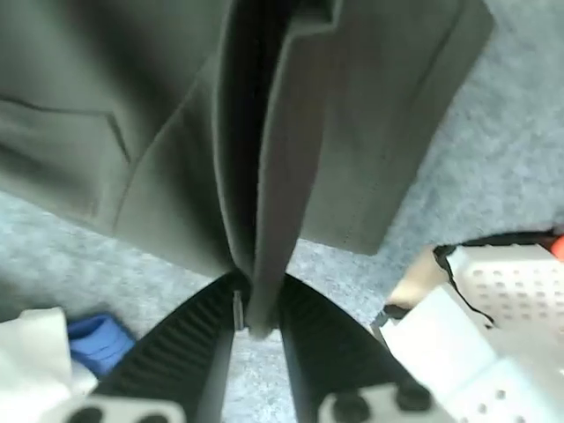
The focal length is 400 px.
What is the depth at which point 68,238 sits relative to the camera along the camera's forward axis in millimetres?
178

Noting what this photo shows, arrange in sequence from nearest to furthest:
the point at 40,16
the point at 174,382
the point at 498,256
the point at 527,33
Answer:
the point at 174,382 < the point at 40,16 < the point at 527,33 < the point at 498,256

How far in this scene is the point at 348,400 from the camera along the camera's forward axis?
0.074 m

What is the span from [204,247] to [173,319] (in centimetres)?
6.7

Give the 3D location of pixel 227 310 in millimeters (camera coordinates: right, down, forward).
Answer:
(-15, 28, 113)

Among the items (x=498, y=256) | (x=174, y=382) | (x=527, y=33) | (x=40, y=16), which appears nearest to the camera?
(x=174, y=382)

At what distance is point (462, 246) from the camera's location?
0.209 m

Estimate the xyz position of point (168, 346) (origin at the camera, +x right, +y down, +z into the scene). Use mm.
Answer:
(-26, 32, 94)

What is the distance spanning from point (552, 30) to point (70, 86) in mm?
190

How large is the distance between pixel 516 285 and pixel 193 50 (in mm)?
193

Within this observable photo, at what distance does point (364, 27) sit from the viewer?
15.2 centimetres

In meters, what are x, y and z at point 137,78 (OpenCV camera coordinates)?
(-0.053, -0.050, 0.148)

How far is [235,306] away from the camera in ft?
0.389

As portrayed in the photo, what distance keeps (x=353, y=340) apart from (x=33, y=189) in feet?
0.463

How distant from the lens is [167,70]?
0.148 meters

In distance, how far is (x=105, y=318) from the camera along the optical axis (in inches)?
7.60

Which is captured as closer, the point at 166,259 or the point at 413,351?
the point at 166,259

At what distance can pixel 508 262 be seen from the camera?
202 mm

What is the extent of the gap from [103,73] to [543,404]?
207 millimetres

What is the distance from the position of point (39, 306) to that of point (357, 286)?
0.520ft

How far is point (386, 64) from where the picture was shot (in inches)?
6.31

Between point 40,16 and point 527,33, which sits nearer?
point 40,16
